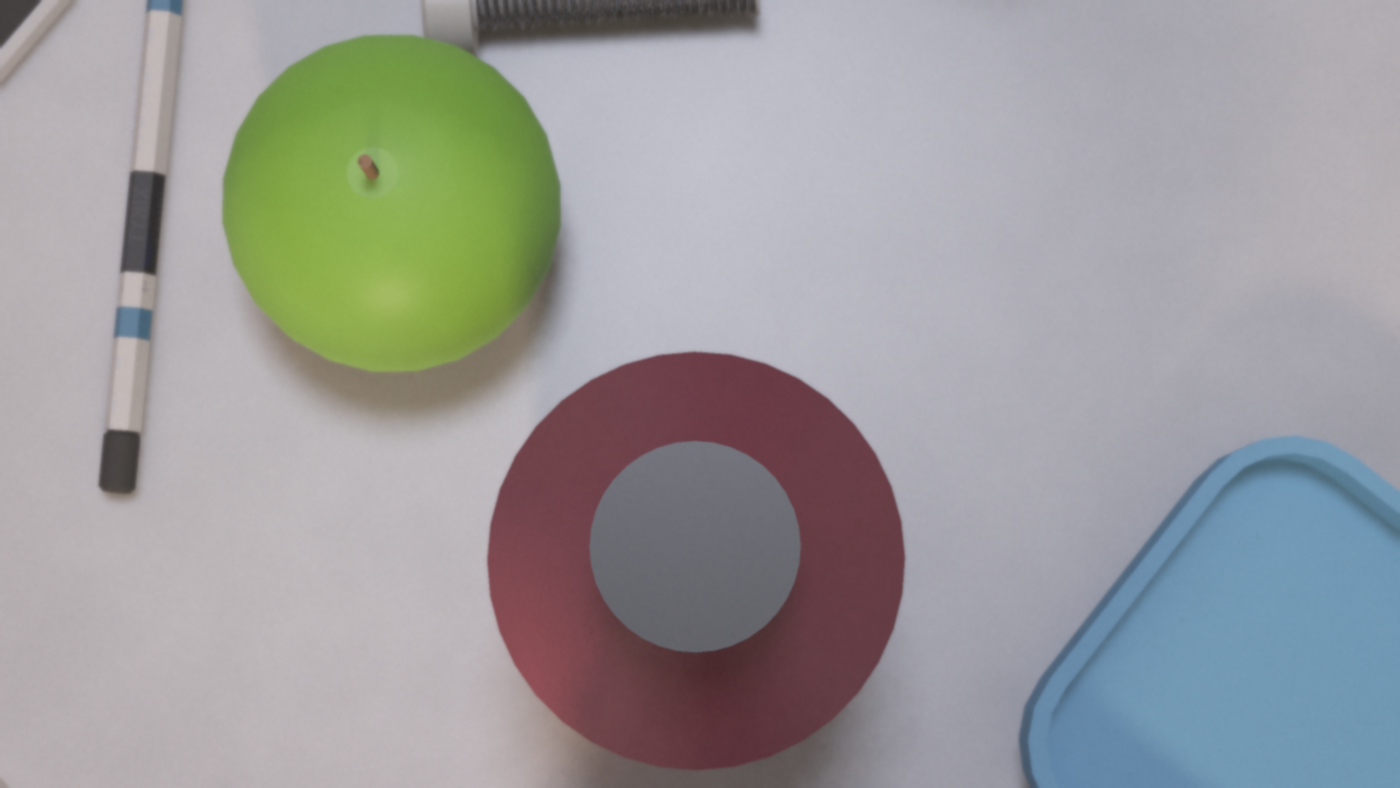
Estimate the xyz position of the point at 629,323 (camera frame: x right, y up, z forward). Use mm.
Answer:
(-14, 14, 498)

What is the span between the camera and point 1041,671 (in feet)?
1.608

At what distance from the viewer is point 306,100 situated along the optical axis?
0.448 m

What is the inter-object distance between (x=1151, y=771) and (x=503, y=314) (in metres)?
0.154

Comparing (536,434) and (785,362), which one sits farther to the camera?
(785,362)

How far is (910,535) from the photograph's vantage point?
1.618 feet

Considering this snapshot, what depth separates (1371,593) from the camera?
19.24 inches

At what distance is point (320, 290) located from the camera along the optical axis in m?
0.447

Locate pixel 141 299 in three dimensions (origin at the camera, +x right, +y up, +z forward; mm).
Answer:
(-110, 19, 492)

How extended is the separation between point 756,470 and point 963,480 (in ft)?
0.475

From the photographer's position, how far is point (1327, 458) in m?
0.479

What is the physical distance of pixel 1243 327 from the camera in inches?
19.59

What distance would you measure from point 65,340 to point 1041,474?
196mm

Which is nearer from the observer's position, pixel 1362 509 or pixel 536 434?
pixel 536 434

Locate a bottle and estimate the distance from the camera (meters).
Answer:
(696, 560), 0.355 meters

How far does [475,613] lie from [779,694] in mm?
122

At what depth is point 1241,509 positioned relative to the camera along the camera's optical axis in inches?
19.31
